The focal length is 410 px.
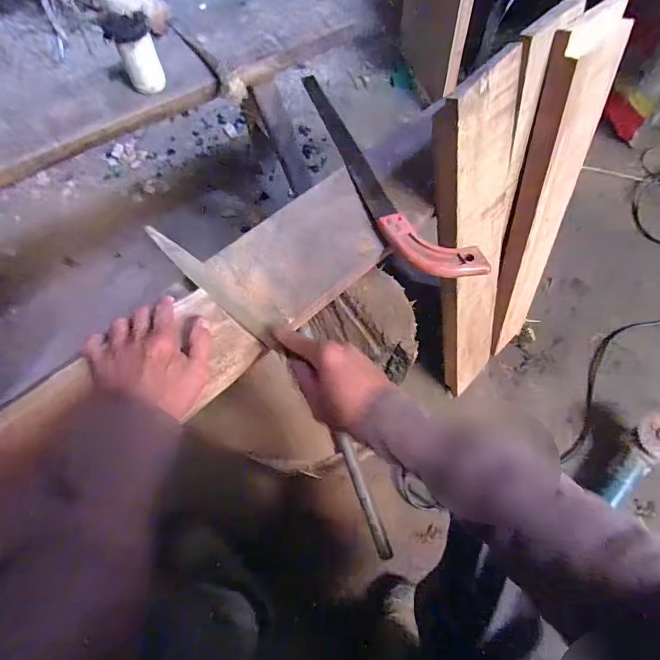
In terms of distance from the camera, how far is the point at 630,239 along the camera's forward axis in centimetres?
114.7

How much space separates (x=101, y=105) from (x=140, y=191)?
20.77 inches

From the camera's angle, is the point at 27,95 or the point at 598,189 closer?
the point at 598,189

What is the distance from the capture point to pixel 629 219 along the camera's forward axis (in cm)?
115.1

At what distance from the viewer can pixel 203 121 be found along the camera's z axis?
128.6 centimetres

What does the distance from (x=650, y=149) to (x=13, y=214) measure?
1.84 metres

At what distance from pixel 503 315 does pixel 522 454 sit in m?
0.35

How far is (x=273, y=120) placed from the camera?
832 mm

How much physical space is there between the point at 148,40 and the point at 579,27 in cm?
59.8

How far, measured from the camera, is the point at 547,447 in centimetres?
94.1

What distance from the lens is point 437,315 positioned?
0.74m

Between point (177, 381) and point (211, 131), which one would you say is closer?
point (177, 381)

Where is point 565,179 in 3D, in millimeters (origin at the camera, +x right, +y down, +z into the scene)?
(387, -247, 666)

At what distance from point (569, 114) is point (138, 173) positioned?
1130mm

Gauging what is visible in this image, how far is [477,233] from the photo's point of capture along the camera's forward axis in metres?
0.63

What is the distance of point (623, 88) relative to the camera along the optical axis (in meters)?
1.14

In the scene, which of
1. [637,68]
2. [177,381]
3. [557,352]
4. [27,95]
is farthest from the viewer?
[27,95]

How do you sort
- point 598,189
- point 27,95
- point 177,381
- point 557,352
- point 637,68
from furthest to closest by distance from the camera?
point 27,95 > point 598,189 > point 637,68 > point 557,352 > point 177,381

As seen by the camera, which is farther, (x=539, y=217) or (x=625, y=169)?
(x=625, y=169)

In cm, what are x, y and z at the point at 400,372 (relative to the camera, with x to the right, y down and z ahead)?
(10.6, 6.3, 61.2)

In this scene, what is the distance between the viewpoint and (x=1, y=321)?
1.07 m

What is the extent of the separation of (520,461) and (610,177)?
91.2 centimetres

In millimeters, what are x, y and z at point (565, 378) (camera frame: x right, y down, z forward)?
(559, 115, 962)
